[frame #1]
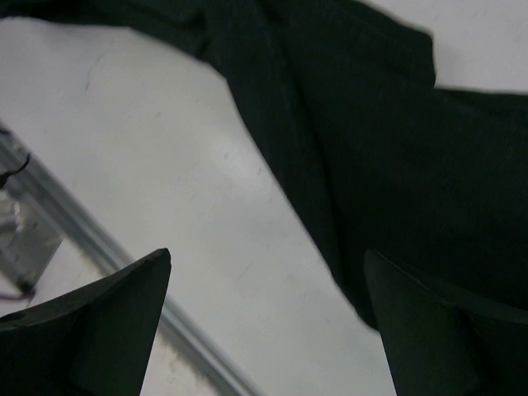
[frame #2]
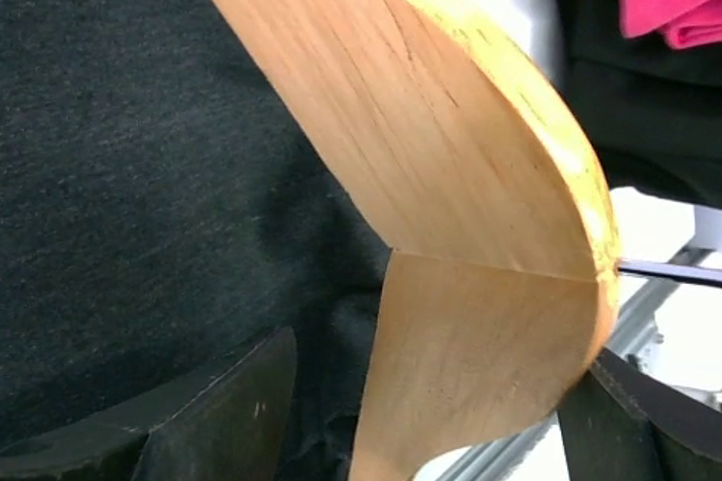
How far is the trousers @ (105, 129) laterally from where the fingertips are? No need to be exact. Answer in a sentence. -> The sideways correction needed to align the end effector with the trousers @ (105, 129) is 89 mm left.
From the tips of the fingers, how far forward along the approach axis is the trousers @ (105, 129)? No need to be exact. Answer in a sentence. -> Measured along the approach axis, the fingertips are short of the trousers @ (105, 129) by 53 mm.
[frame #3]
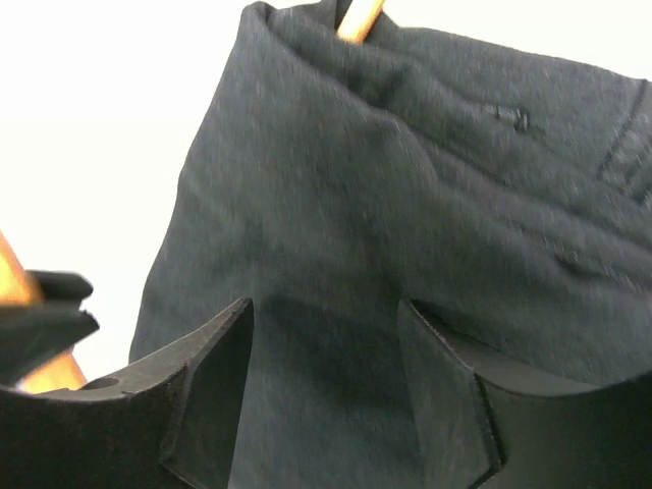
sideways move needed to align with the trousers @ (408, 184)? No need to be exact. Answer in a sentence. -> The side-to-side move that centers the gripper on the trousers @ (408, 184) is 28 mm right.
